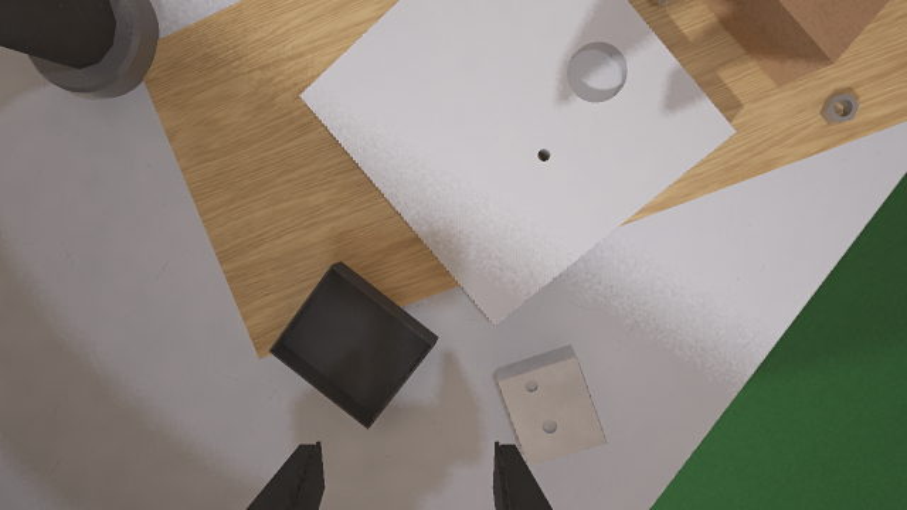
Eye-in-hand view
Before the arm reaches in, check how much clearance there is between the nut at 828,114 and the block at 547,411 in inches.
8.5

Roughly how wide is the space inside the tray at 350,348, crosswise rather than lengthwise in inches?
2.9

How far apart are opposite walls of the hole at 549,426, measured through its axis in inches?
0.4

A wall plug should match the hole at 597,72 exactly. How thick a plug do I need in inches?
1.4

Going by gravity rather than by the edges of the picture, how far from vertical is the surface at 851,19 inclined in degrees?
61

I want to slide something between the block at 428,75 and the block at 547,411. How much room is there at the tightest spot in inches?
1.4

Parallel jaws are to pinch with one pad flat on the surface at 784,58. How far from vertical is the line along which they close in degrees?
90

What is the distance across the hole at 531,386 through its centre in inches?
0.3

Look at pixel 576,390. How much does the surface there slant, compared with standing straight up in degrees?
90

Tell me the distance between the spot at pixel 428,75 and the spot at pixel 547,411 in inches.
9.0

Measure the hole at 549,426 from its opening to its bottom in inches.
0.2

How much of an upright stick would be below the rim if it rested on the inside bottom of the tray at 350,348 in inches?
0.8

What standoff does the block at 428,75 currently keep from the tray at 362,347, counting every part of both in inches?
1.6

